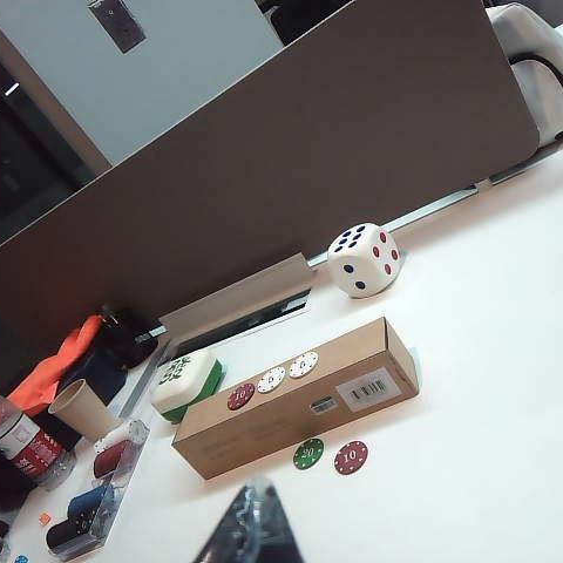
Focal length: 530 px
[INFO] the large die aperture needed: 10.8 centimeters.
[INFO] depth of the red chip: 62.3 centimeters.
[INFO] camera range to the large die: 74.8 centimeters.
